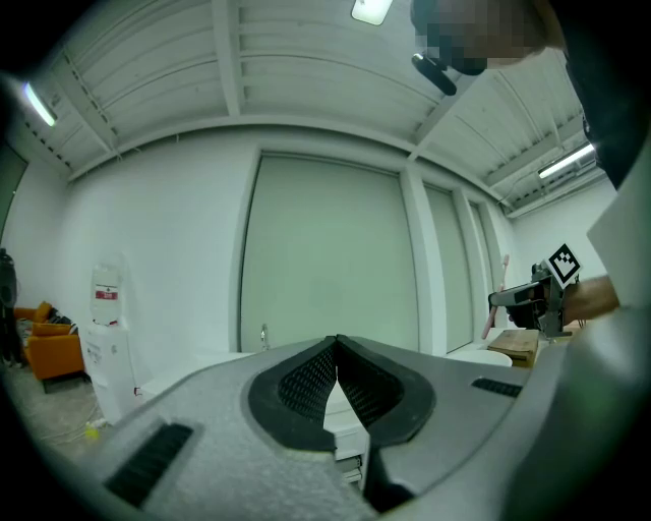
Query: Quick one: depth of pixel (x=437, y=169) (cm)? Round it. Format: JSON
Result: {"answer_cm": 163}
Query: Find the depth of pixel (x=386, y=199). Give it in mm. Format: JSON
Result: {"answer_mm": 1504}
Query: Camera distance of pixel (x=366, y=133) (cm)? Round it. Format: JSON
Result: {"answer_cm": 125}
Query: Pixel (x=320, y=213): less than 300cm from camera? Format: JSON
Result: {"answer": true}
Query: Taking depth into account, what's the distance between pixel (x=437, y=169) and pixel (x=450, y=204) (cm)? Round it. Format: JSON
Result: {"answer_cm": 52}
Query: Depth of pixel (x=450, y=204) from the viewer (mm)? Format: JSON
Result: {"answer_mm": 1793}
